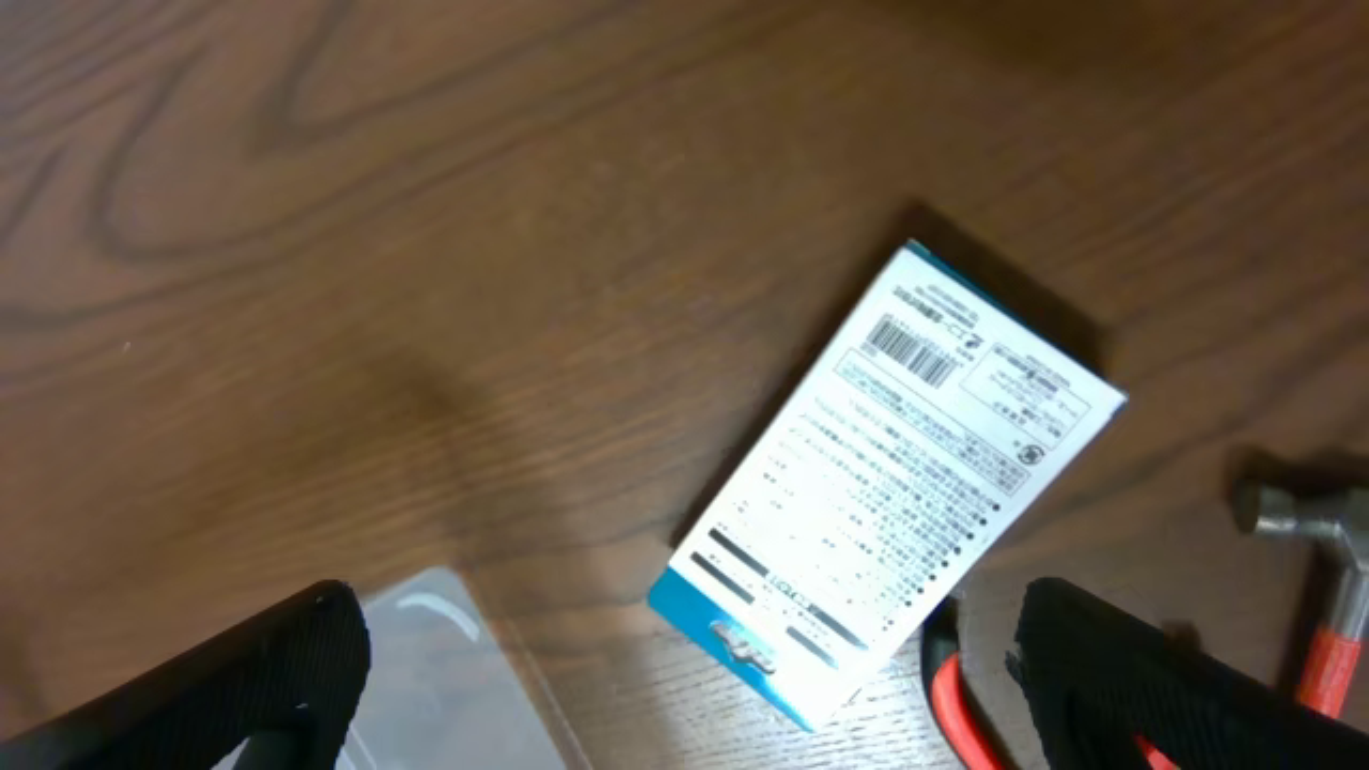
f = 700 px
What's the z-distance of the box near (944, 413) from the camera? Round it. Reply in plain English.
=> The depth of the box near (944, 413) is 0.21 m.
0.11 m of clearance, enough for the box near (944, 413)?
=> yes
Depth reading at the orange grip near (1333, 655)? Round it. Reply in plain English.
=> From the viewpoint of this photo, the orange grip near (1333, 655) is 0.20 m away.
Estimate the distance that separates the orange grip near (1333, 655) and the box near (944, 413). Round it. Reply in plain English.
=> A straight line from the orange grip near (1333, 655) to the box near (944, 413) would be 0.13 m long.
